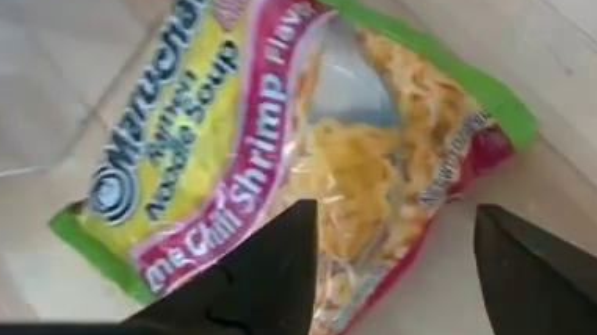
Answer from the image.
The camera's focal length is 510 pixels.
Question: Depth estimate for the point at x=361, y=301, please. In centimetres, please. Digits only.
Answer: 14.5

Question: What is the true 3D distance from the point at x=459, y=11 to the point at x=99, y=327? In centimetres, please. Digits only.
Answer: 15.7

Question: How far is the point at x=58, y=127 beyond the point at x=472, y=149 as seen from the camera? In centimetres, please. Digits only.
Answer: 12.0

Question: Depth check: which is nearer the camera, the point at x=86, y=5 or the point at x=459, y=11?
Answer: point at x=459, y=11

Question: Which one's further back, the point at x=99, y=327 or the point at x=171, y=21?
Answer: point at x=171, y=21

Question: Based on this photo, what's the distance between the point at x=86, y=5 and the point at x=361, y=301? In centimetres, please. Digits only.
Answer: 18.7

